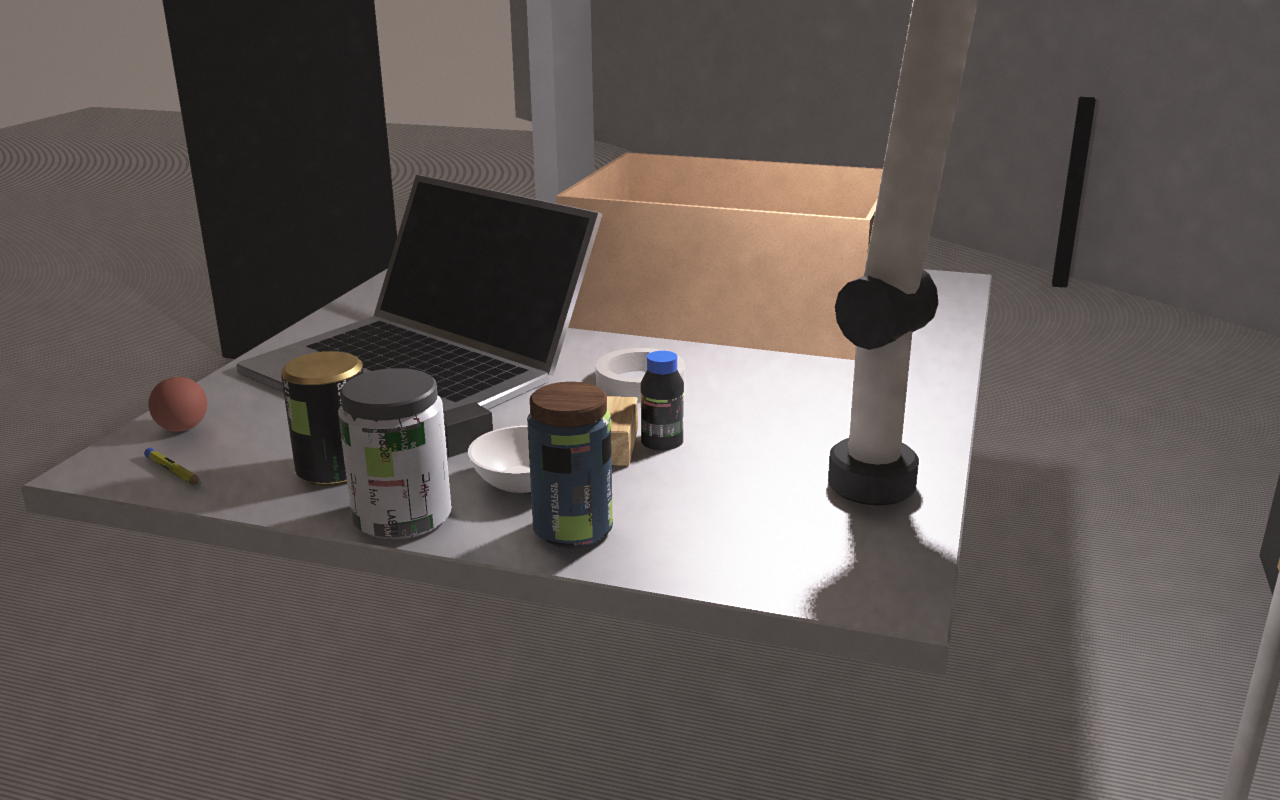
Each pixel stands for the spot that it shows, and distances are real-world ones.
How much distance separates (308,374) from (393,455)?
0.151m

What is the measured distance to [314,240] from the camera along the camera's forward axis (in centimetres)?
280.6

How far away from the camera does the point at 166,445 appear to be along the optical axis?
3.818 ft

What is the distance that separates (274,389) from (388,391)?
0.385 meters

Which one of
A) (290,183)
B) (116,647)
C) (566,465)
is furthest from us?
(290,183)

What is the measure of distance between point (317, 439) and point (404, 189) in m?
3.831

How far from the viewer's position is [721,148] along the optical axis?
15.887 ft

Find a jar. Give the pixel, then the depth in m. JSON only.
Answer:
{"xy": [570, 464], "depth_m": 0.938}

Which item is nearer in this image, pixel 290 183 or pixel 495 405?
pixel 495 405

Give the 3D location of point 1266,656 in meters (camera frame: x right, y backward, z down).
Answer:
(0.718, -1.315, 0.294)

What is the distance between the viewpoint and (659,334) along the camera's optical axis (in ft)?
4.679

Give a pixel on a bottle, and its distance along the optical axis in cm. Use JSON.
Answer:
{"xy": [662, 402], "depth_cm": 112.3}

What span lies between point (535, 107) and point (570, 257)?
1.089m

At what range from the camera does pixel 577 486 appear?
3.109 feet

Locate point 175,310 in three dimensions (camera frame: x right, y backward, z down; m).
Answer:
(-1.371, -3.388, -0.264)

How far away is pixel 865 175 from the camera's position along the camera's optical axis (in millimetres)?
1522

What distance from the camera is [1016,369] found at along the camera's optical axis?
9.603ft

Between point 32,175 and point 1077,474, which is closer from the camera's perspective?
point 1077,474

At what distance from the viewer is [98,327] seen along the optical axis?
3261 mm
